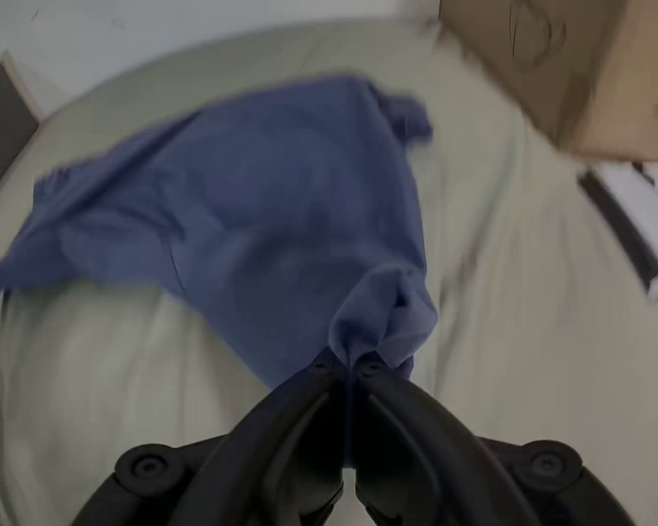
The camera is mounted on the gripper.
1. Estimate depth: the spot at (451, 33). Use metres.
~0.396 m
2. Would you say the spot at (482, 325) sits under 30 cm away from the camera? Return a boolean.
True
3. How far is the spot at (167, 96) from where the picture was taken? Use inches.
~14.6 in
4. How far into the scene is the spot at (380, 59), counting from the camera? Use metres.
~0.342 m
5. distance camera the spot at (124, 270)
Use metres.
~0.205 m
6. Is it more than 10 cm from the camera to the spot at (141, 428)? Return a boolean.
True
